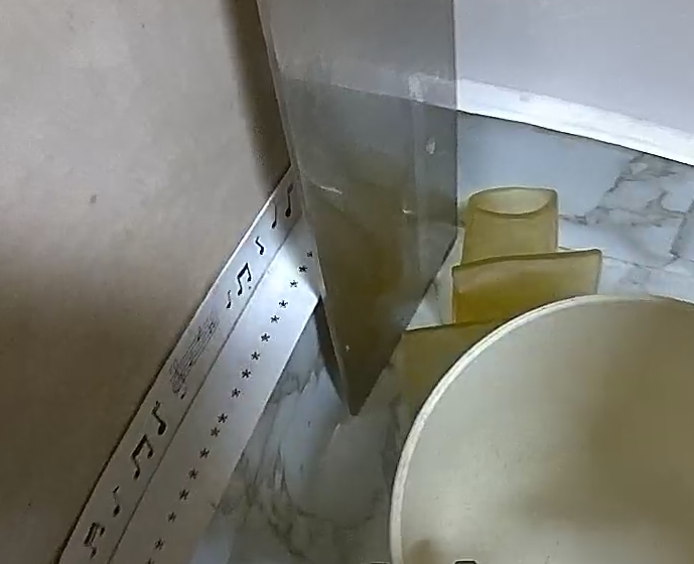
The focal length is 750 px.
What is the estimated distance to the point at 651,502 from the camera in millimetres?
184

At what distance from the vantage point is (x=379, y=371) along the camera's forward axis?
251 millimetres

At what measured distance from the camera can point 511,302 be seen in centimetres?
24.9

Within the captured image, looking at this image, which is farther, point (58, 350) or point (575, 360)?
point (575, 360)

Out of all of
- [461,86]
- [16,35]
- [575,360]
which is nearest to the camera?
[16,35]

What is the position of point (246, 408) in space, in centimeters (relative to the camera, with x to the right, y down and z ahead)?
(-2.6, 3.1, 18.8)

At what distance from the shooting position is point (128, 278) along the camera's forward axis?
6.04 inches

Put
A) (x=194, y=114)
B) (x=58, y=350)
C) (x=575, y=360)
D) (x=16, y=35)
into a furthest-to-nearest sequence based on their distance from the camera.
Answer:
(x=575, y=360) → (x=194, y=114) → (x=58, y=350) → (x=16, y=35)

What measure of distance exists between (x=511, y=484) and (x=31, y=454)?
119mm

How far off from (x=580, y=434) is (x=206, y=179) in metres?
0.114

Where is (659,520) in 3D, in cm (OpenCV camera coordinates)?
(8.3, 6.2, 18.2)

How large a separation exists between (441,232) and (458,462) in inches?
4.02

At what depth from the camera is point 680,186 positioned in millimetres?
249

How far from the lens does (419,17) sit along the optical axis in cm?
20.9

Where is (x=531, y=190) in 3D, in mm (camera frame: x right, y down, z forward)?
(64, -33, 260)

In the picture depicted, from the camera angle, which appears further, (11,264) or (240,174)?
(240,174)

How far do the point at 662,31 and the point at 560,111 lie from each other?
0.048 meters

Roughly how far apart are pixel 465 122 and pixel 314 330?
97mm

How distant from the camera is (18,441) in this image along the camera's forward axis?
12.8cm

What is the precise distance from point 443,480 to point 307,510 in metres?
0.065

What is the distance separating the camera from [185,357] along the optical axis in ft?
0.594

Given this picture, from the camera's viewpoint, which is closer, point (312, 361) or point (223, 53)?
point (223, 53)

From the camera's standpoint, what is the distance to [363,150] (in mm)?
199
